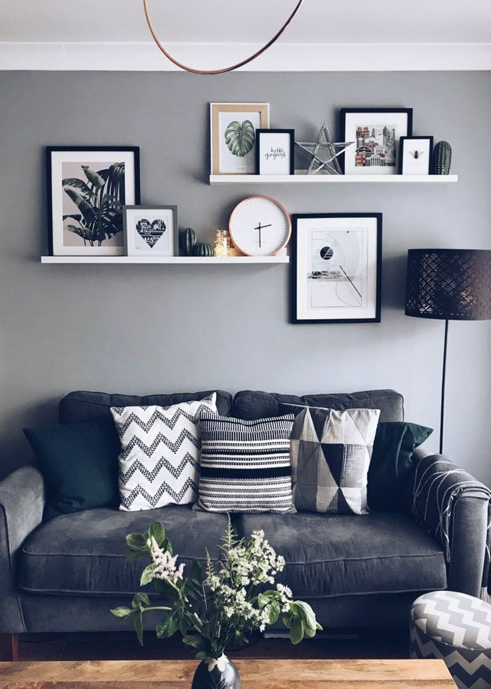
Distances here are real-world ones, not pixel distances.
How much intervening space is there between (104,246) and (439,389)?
188 cm

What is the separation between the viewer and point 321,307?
3.28m

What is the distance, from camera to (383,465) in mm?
2760

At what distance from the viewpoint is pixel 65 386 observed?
3.29 m

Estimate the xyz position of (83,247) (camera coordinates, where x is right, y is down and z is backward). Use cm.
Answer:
(-81, -49, -320)

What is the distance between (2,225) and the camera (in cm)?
321

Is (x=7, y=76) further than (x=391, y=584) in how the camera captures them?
Yes

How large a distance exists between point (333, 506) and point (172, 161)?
6.03 ft

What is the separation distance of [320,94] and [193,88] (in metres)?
0.63

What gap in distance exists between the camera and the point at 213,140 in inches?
125

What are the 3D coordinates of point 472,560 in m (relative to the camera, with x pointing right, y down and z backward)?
(0.85, 0.81, -2.41)

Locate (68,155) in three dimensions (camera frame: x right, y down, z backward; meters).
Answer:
(-0.88, -0.94, -3.17)

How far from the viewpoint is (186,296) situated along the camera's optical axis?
10.7ft

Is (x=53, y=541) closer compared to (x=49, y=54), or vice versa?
(x=53, y=541)

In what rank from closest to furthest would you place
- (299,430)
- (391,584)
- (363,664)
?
(363,664), (391,584), (299,430)

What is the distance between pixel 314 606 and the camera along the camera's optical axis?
2416mm

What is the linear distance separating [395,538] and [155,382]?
4.78 feet

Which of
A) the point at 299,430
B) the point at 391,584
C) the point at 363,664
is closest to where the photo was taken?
the point at 363,664

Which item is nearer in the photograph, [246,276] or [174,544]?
[174,544]

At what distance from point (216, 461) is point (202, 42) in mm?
1974

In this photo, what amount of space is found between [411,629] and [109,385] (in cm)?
186

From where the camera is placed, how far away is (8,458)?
10.8 feet

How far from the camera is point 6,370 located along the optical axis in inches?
129
